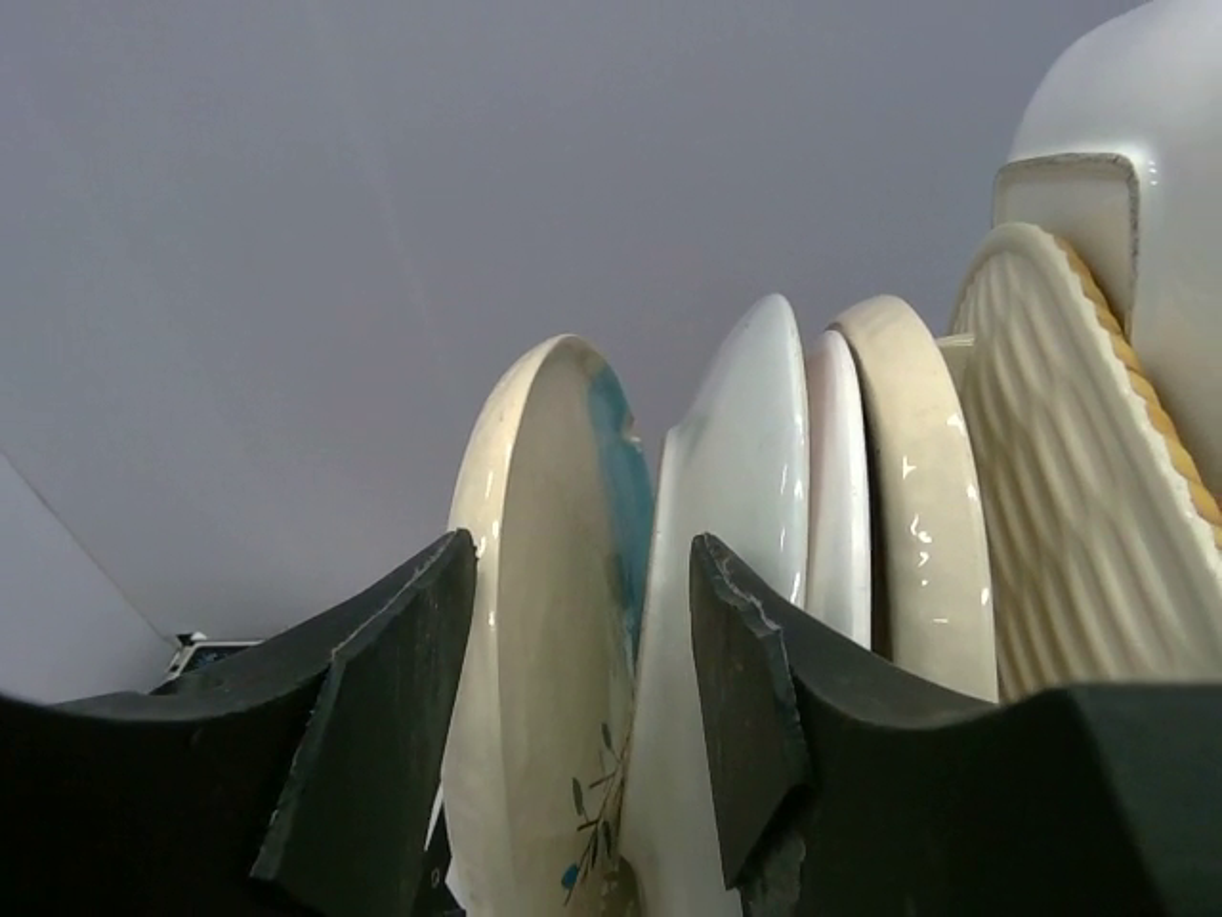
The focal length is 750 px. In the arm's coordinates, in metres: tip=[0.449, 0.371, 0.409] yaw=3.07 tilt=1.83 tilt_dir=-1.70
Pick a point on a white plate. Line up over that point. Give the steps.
White plate: at (541, 673)
Where the gripper would land: (627, 702)
Gap right in the image ≈ -0.019 m
Gap up in the image ≈ 0.006 m
Image right, in the arm's axes = (cos(yaw), sin(yaw)) = (cos(3.07), sin(3.07)) = (-0.997, 0.072)
Image up, in the arm's axes = (-sin(yaw), cos(yaw)) = (-0.072, -0.997)
Move = gap right * image right + gap up * image up = -0.019 * (-0.997, 0.072) + 0.006 * (-0.072, -0.997) = (0.019, -0.007) m
New position = tip + move = (0.449, 0.371) + (0.019, -0.007) = (0.468, 0.364) m
Distance to move = sqrt(0.019^2 + (-0.007)^2) = 0.02025 m
Lined up to begin with (within 0.02 m)? 0.02025 >= 0.02, so no
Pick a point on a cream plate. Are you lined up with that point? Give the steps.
Cream plate: at (940, 587)
Where the gripper would land: (627, 702)
Gap right in the image ≈ 0.065 m
Gap up in the image ≈ -0.014 m (measured parallel to the ground, though from here the point appears above the landing spot)
Image right, in the arm's axes = (cos(yaw), sin(yaw)) = (cos(3.07), sin(3.07)) = (-0.997, 0.072)
Image up, in the arm's axes = (-sin(yaw), cos(yaw)) = (-0.072, -0.997)
Move = gap right * image right + gap up * image up = 0.065 * (-0.997, 0.072) + (-0.014) * (-0.072, -0.997) = (-0.064, 0.019) m
New position = tip + move = (0.449, 0.371) + (-0.064, 0.019) = (0.385, 0.390) m
Distance to move = sqrt((-0.064)^2 + 0.019^2) = 0.067 m
Lined up (within 0.02 m)? 0.067 >= 0.02, so no
